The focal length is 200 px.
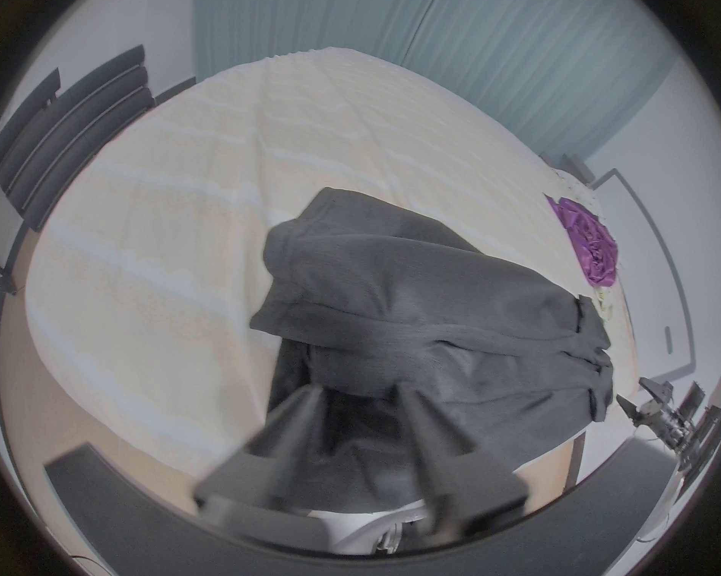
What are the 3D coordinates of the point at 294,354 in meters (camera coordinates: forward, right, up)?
(0.111, -0.039, -0.039)

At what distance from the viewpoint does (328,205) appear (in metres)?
0.148

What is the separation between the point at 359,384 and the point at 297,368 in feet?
0.124

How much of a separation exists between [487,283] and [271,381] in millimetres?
187

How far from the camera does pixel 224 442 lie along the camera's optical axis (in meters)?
0.073

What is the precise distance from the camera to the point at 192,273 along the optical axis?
3.81 inches

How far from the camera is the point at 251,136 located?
153 millimetres

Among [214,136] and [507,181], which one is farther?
[507,181]

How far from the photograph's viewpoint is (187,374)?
78 mm

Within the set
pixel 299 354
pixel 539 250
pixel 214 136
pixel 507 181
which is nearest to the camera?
pixel 299 354

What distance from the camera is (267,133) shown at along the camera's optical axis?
0.163 metres

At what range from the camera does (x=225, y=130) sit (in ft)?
0.489

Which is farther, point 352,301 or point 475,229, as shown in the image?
point 475,229

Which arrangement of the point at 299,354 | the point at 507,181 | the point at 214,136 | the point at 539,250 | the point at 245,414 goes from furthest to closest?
the point at 507,181 > the point at 539,250 > the point at 214,136 > the point at 299,354 > the point at 245,414

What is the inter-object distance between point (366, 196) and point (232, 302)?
0.135m

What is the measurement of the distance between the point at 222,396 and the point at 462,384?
16.0 cm

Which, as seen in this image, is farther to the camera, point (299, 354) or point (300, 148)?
point (300, 148)

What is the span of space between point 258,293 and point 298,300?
0.080ft

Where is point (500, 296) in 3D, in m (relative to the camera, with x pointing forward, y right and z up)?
(0.169, 0.137, -0.008)

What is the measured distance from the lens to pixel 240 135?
0.151 metres

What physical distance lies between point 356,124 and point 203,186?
20.0 centimetres

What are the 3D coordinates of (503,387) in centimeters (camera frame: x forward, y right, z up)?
(14.5, 13.1, -9.2)

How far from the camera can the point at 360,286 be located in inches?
4.96
